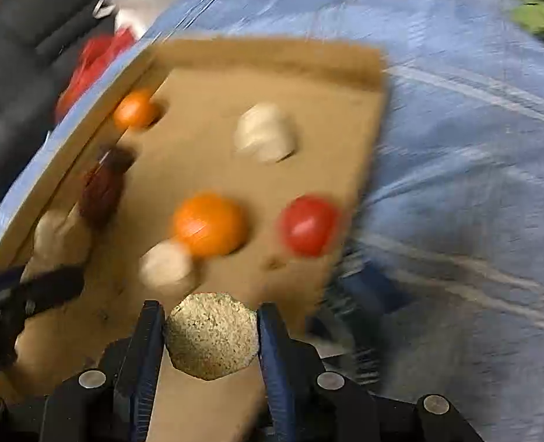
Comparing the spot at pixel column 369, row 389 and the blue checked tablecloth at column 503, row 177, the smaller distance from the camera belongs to the spot at pixel column 369, row 389.
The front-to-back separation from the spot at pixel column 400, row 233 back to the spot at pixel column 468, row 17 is 60 millimeters.
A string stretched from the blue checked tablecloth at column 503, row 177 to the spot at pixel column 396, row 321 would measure 109 millimeters.
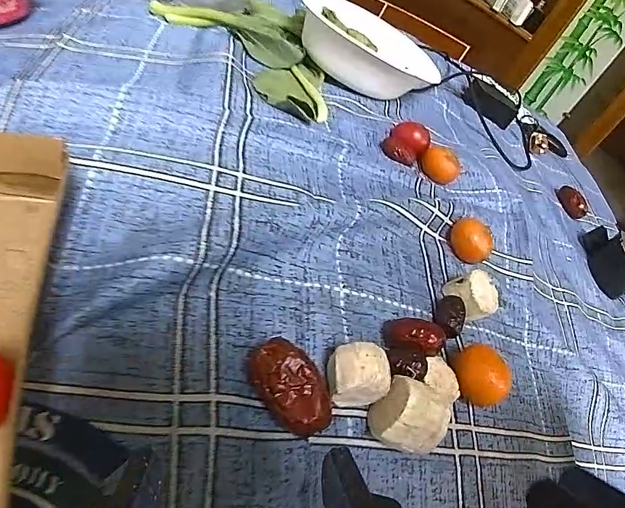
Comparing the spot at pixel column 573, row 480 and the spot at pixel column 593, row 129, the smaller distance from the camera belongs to the spot at pixel column 573, row 480.
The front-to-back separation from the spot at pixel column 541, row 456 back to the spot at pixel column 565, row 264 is 161 millimeters.
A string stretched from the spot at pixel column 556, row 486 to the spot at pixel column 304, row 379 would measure 132 millimeters.
